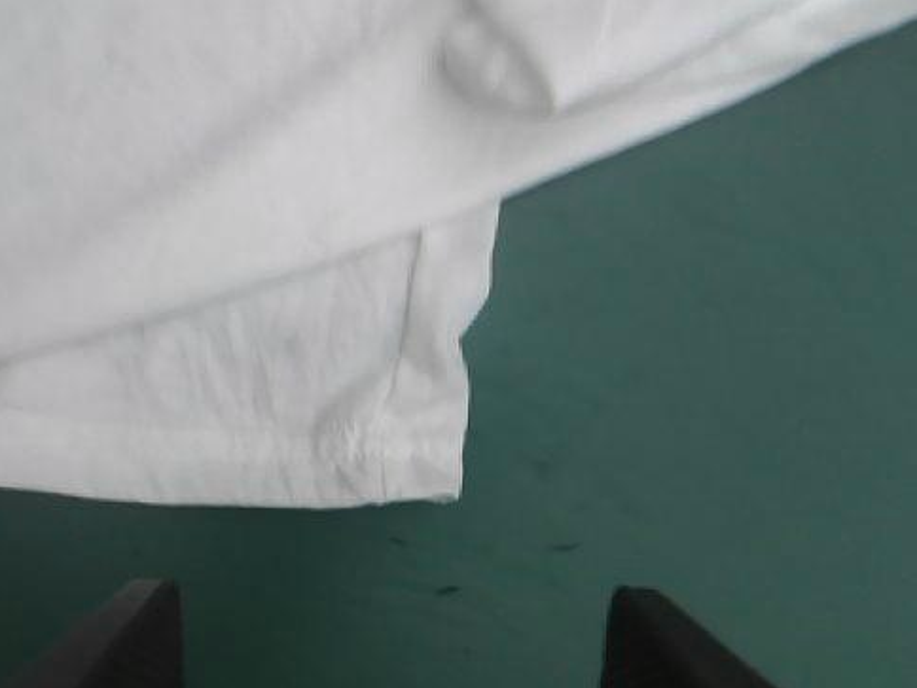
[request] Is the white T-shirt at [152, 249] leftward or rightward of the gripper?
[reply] left
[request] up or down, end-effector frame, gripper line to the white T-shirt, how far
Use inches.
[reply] 1.1 up
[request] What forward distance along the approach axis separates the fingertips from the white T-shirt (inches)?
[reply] 4.8
